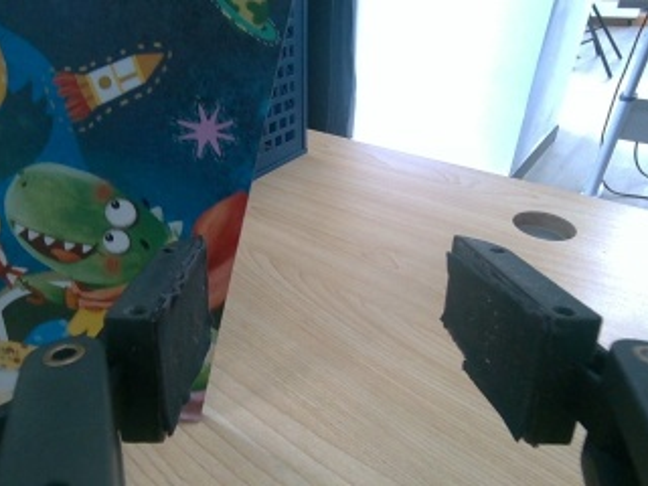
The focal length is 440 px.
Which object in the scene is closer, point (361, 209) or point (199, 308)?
point (199, 308)

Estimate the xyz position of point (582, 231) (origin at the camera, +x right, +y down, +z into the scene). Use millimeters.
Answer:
(218, -9, 389)

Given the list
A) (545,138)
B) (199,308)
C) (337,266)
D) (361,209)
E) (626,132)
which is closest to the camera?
(199,308)

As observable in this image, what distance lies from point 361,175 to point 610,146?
1481 mm

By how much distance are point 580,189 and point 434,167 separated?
1.552 m

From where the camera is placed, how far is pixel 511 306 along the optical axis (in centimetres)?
8.0

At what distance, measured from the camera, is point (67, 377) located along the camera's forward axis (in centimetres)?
5.9

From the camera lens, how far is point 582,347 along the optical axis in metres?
0.071

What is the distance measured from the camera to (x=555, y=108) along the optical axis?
2.111 m

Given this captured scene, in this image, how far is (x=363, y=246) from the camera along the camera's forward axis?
364mm

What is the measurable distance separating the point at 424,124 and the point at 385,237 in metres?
1.590

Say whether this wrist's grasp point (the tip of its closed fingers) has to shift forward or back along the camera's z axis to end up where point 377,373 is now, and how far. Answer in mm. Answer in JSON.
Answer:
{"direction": "forward", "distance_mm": 141}

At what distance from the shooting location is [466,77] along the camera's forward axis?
1.687m

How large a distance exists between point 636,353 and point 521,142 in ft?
6.228

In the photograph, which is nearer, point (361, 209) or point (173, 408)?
point (173, 408)

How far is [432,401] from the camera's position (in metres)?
0.239

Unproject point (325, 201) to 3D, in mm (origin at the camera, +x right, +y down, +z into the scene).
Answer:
(0, -40, 429)

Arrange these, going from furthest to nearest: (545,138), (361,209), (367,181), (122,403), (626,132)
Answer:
(545,138)
(626,132)
(367,181)
(361,209)
(122,403)

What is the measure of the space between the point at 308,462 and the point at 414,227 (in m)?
0.232

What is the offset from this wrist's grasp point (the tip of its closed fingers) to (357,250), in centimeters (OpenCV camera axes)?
(2.6, -0.1, 24.7)

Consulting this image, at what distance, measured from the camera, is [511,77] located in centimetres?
162.2

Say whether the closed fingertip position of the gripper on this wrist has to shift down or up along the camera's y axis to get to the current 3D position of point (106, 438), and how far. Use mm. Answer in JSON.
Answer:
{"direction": "down", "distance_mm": 16}

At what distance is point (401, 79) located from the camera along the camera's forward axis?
179.3 centimetres

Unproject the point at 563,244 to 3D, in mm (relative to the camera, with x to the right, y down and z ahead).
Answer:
(194, 1, 373)

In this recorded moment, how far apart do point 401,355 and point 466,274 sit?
0.182 meters

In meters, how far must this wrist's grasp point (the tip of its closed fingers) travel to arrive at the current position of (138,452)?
0.163

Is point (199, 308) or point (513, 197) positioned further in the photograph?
point (513, 197)
